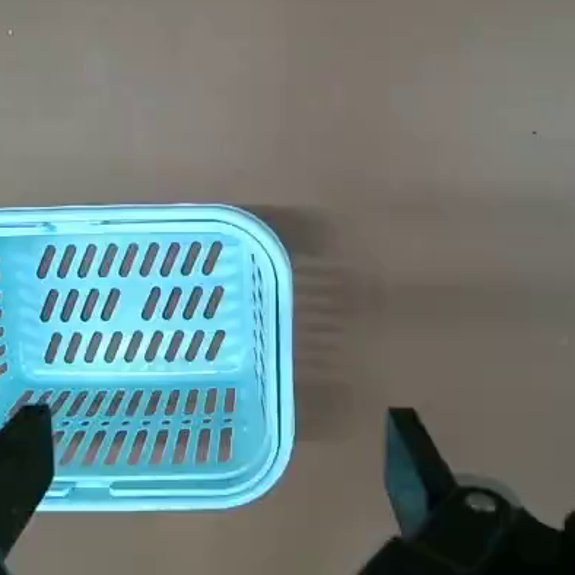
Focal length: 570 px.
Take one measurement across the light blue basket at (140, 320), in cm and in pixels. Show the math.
Actual size: about 23.6 cm
Opposite edges: (74, 207), (78, 509)
Size in the image = sqrt((78 - 74)^2 + (509 - 207)^2) = 302 px
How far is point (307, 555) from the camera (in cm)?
63.8
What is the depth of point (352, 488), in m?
0.625
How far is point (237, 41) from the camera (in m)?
0.561
